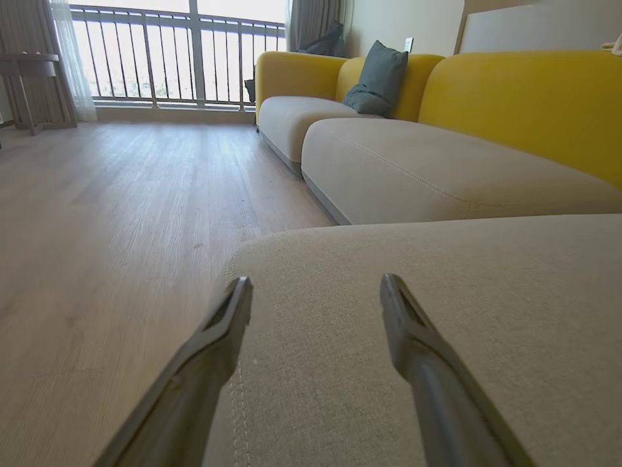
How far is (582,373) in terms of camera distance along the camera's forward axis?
20.6 centimetres

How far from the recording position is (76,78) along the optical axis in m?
2.632

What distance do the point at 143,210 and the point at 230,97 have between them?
7.773 ft

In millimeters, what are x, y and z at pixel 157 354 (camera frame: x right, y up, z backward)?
(-315, -249, -661)

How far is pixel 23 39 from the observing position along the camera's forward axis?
232.8cm

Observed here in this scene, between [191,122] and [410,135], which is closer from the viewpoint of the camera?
[410,135]

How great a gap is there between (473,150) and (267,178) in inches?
42.59

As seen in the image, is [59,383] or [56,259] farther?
[56,259]

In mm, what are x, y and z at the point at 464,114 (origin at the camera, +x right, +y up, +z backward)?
(626, 481, -1295)

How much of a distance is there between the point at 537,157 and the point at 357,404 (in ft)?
3.294

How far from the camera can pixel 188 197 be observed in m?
1.415

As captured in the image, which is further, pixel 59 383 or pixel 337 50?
pixel 337 50

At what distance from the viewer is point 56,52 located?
2.421 metres

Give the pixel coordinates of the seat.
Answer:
(482,312)

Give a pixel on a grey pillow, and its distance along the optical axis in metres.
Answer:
(378, 81), 1.693 metres

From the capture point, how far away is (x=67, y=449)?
481 mm

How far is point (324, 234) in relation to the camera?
39.0cm

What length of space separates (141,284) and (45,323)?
0.715ft

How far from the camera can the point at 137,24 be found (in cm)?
274.4

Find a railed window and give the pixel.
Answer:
(178, 52)
